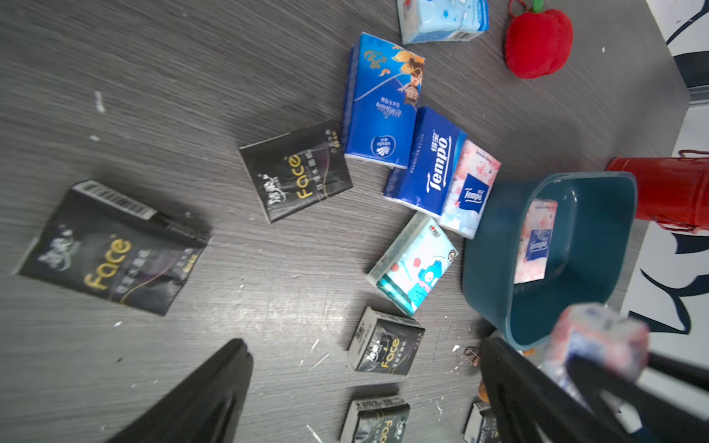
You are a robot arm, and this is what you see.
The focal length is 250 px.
Viewed upside down, would the dark blue pack at <417, 186> look higher in the photo than the red plush apple? Format: JSON
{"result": "yes"}

If this photo were mirrored horizontally, which would appear on the left, the red plush apple or the dark blue pack at <417, 186>? Format: JSON
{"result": "the red plush apple"}

If a tool sweeps the dark blue pack at <417, 186> leftward in the camera image, does the dark blue pack at <417, 186> get closer to the red plush apple? Format: JSON
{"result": "no"}

If objects in the photo were listed from top to bottom, which of the red plush apple or the pink flowered pocket tissue pack at <478, 167> would come earlier? Format: JSON
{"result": "the red plush apple"}

Which side of the image centre has room free of the pink flowered pocket tissue pack at <478, 167>, left or right? Format: JSON
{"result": "left"}

